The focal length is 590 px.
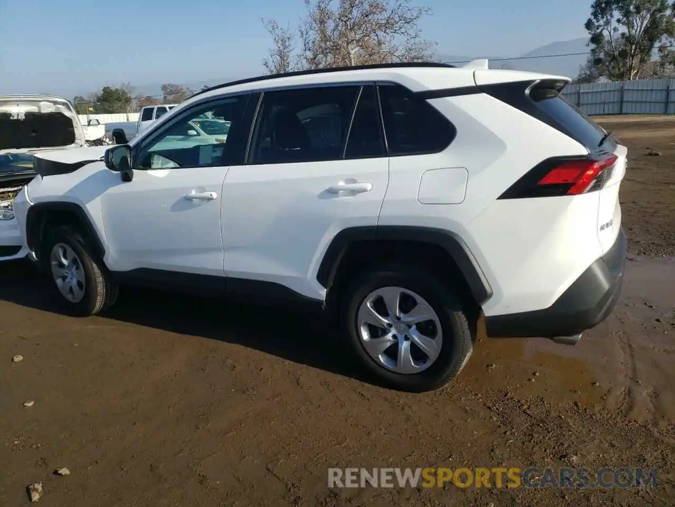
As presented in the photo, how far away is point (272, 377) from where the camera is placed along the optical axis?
393 centimetres

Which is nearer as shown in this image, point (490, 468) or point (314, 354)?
point (490, 468)

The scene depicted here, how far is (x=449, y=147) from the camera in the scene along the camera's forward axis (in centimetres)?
326

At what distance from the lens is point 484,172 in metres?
3.12

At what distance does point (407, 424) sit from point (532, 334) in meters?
0.86

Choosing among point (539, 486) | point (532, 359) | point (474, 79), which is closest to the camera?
point (539, 486)

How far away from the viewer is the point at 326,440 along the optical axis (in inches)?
126

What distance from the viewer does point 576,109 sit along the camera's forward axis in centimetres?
362

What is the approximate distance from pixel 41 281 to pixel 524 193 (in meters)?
5.15

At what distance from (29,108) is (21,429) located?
5312mm

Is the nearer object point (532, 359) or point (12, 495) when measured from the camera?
point (12, 495)

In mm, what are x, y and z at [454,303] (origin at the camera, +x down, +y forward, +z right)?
(287, 3361, 669)

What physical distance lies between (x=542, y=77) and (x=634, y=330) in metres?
2.17

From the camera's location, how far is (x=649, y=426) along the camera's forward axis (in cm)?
319

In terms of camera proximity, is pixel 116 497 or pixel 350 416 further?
pixel 350 416

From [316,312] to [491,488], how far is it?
5.05ft

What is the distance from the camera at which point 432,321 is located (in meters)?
3.48

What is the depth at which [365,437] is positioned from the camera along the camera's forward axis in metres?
3.22

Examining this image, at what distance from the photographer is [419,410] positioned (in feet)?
11.3

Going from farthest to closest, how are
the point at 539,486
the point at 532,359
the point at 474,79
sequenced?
the point at 532,359
the point at 474,79
the point at 539,486

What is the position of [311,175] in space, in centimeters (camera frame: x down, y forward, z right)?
(-48, 360, -16)

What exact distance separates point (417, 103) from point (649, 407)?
86.1 inches

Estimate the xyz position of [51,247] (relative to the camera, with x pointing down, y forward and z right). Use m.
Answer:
(-0.05, 5.06, -2.45)
